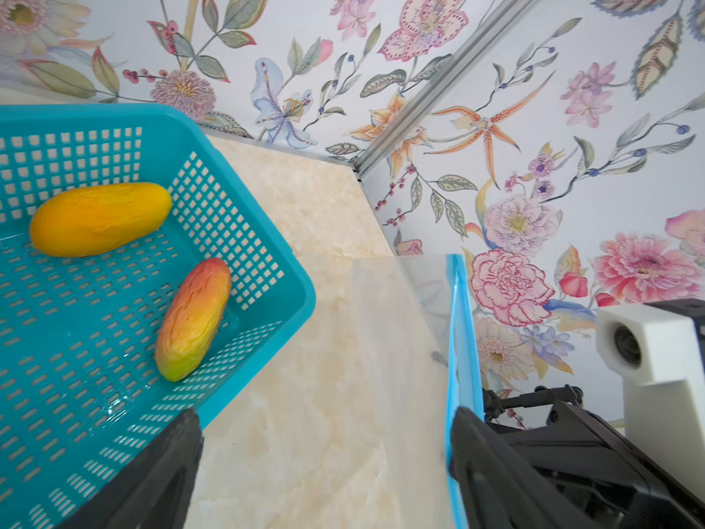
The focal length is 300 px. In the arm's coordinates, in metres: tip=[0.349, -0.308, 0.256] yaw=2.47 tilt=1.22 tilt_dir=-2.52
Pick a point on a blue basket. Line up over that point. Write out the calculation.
Blue basket: at (42, 397)
Going straight down, the gripper lands at: (151, 474)
Gap right in the picture ≈ -0.093 m
Gap up in the picture ≈ 0.042 m
Picture right, in the arm's axes = (cos(yaw), sin(yaw)) = (cos(2.47), sin(2.47)) = (-0.783, 0.622)
Picture up, in the arm's axes = (-sin(yaw), cos(yaw)) = (-0.622, -0.783)
Move = gap right × picture right + gap up × picture up = -0.093 × (-0.783, 0.622) + 0.042 × (-0.622, -0.783) = (0.047, -0.091) m
Target = tip + move = (0.349, -0.308) + (0.047, -0.091) = (0.396, -0.399) m
Length of the move = √(0.047² + (-0.091)²) = 0.102 m
Lined up already (within 0.02 m)? 0.102 ≥ 0.02, so no
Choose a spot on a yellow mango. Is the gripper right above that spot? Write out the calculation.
Yellow mango: at (94, 219)
Going straight down, the gripper lands at: (151, 474)
Gap right in the picture ≈ -0.116 m
Gap up in the picture ≈ 0.170 m
Picture right, in the arm's axes = (cos(yaw), sin(yaw)) = (cos(2.47), sin(2.47)) = (-0.783, 0.622)
Picture up, in the arm's axes = (-sin(yaw), cos(yaw)) = (-0.622, -0.783)
Move = gap right × picture right + gap up × picture up = -0.116 × (-0.783, 0.622) + 0.170 × (-0.622, -0.783) = (-0.015, -0.205) m
Target = tip + move = (0.349, -0.308) + (-0.015, -0.205) = (0.334, -0.513) m
Length of the move = √((-0.015)² + (-0.205)²) = 0.206 m
Lined up (within 0.02 m)? 0.206 ≥ 0.02, so no
